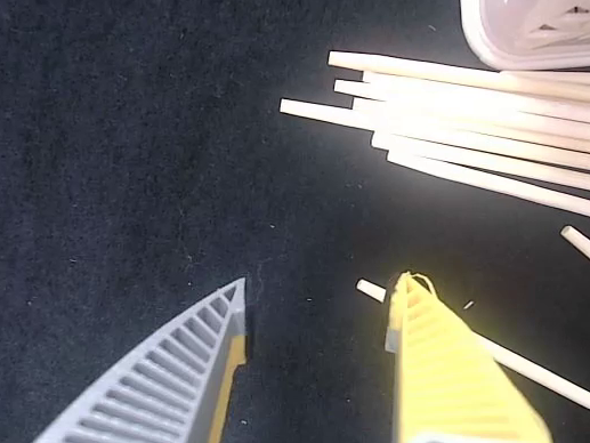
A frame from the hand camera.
Q1. Tell me the distance from the viewpoint to the spot at [532, 62]. Give it in meters. Answer in a sentence.
A1. The distance between the lens and the spot at [532, 62] is 0.181 metres.

Q2. In terms of distance to the camera, which is greater: the spot at [518, 338] or the spot at [484, 425]? Answer in a sentence.
A2. From the camera's viewpoint, the farther of the spot at [518, 338] and the spot at [484, 425] is the spot at [518, 338].

Q3. Estimate how far from the lens the spot at [55, 0] is. Give it in meters. Answer in a sentence.
A3. The depth of the spot at [55, 0] is 0.178 metres.

Q4. What's the camera's distance to the spot at [248, 75] in meters? Answer in a sentence.
A4. The z-distance from the camera to the spot at [248, 75] is 0.182 metres.

Q5. Please give distance of the spot at [532, 62] from the spot at [194, 236]. Give it in meters. Answer in a sentence.
A5. The spot at [532, 62] and the spot at [194, 236] are 0.133 metres apart.

Q6. What depth would a depth sensor at the camera report for the spot at [194, 236] in meters? Answer in a sentence.
A6. The distance between the lens and the spot at [194, 236] is 0.184 metres.

Q7. What's the range from the camera to the spot at [556, 5] in meters? Answer in a sentence.
A7. Relative to the camera, the spot at [556, 5] sits at a depth of 0.143 metres.

